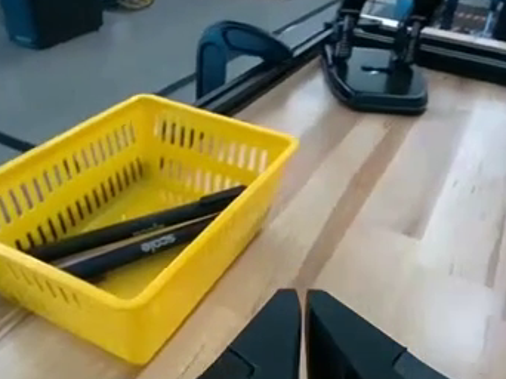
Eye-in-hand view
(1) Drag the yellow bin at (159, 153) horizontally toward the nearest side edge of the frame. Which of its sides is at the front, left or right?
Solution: Left
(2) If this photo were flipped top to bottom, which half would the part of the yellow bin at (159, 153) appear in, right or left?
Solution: Left
